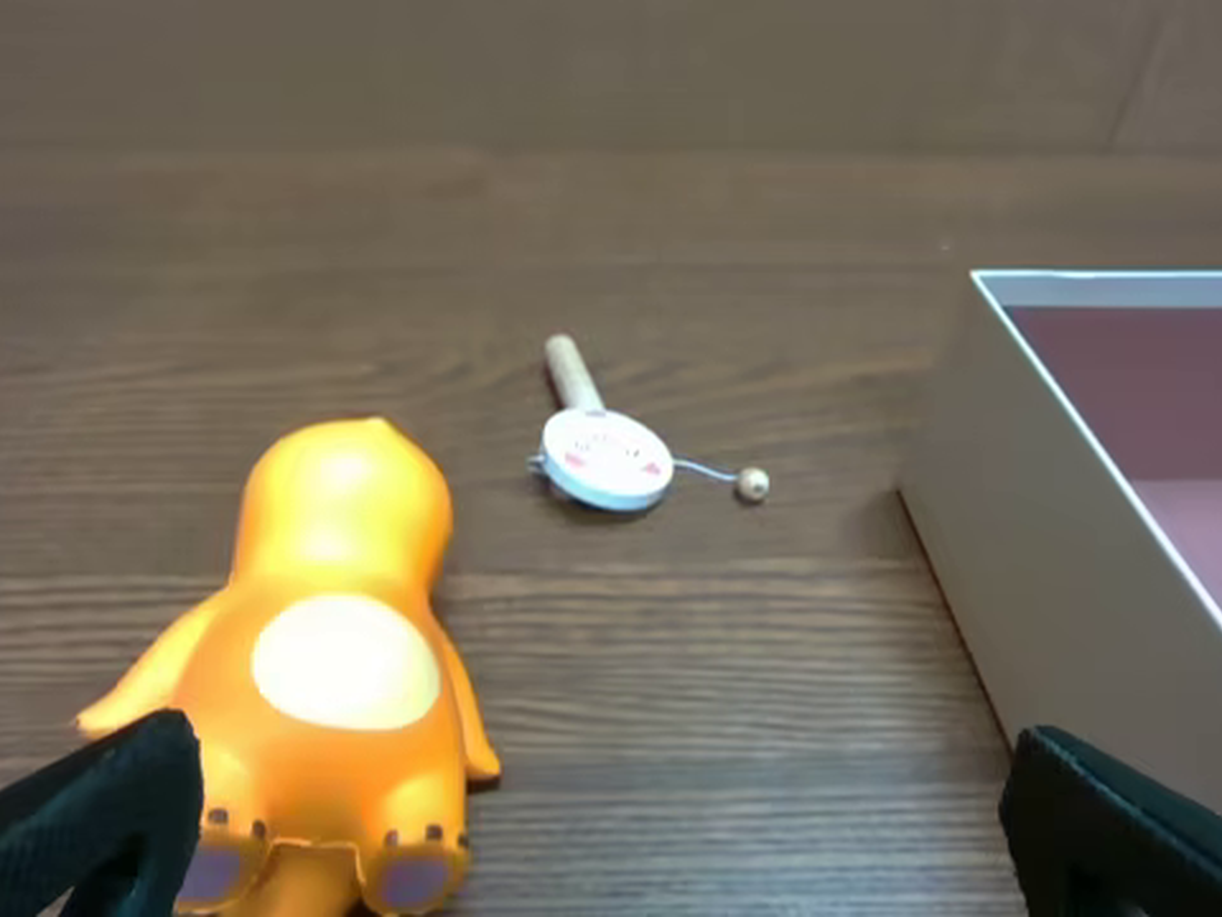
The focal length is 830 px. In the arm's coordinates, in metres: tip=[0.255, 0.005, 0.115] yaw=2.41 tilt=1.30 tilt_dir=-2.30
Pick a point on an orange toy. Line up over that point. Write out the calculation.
Orange toy: at (309, 671)
Where the gripper would land: below the picture
Gap right in the picture ~ -0.058 m
Gap up in the picture ~ 0.047 m
Picture right, in the arm's axes = (cos(yaw), sin(yaw)) = (cos(2.41), sin(2.41)) = (-0.744, 0.668)
Picture up, in the arm's axes = (-sin(yaw), cos(yaw)) = (-0.668, -0.744)
Move = gap right * picture right + gap up * picture up = -0.058 * (-0.744, 0.668) + 0.047 * (-0.668, -0.744) = (0.012, -0.074) m
Target = tip + move = (0.255, 0.005) + (0.012, -0.074) = (0.267, -0.069) m
Distance to move = sqrt(0.012**2 + (-0.074)**2) = 0.075 m
Lined up before the move (within 0.02 m)? 0.075 >= 0.02, so no
